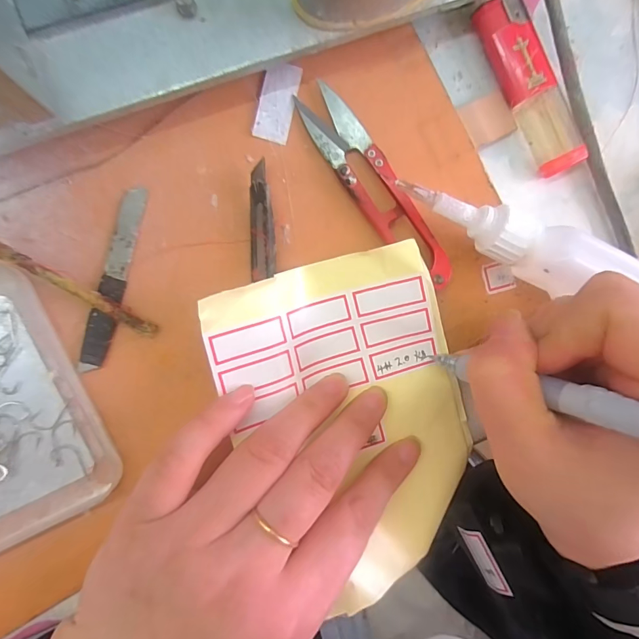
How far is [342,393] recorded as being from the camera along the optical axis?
17.4 centimetres

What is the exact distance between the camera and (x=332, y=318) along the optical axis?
0.179 m

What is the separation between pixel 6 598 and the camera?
6.70 inches

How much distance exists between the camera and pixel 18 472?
0.168m

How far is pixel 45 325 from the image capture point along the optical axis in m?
0.168

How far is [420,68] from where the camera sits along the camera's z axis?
7.03 inches

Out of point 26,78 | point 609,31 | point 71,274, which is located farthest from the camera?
point 609,31

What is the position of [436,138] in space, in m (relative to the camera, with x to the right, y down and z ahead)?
(0.053, -0.082, 0.180)

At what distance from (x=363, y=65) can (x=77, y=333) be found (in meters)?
0.171

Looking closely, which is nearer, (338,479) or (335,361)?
(338,479)

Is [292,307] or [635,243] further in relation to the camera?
[635,243]

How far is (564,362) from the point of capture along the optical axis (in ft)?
0.441

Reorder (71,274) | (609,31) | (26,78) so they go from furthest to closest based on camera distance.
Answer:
(609,31) → (71,274) → (26,78)

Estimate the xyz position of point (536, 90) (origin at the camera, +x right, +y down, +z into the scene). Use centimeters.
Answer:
(9.8, -10.4, 17.8)

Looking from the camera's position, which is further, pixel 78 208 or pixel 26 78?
pixel 78 208

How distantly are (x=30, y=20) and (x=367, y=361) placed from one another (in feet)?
0.596

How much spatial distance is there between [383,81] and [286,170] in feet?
0.193

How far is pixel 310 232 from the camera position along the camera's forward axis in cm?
17.9

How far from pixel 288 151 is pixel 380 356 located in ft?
0.334

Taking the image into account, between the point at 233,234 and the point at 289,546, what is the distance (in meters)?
0.127

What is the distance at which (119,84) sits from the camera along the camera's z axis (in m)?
0.148

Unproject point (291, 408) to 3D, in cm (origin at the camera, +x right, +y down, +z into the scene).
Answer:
(-1.1, 3.6, 15.8)

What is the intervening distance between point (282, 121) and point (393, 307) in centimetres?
9.6
